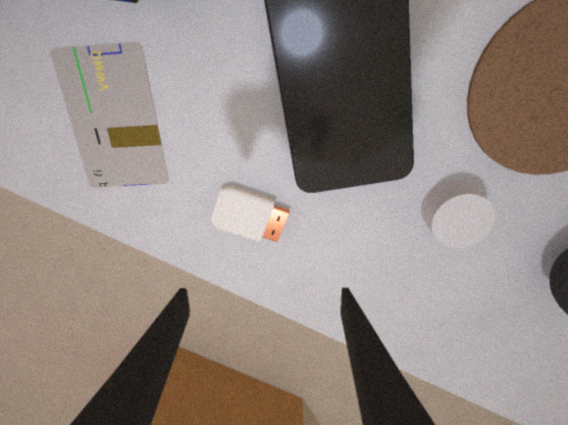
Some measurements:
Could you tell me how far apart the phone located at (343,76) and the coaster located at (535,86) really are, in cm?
around 10.8 cm
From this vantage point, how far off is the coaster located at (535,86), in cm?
around 22.0 cm
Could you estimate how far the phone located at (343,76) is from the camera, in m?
around 0.215 m
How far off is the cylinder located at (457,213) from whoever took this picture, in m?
around 0.235 m
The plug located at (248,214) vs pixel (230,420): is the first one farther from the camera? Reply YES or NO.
NO
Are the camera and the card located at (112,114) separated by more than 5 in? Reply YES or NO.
YES
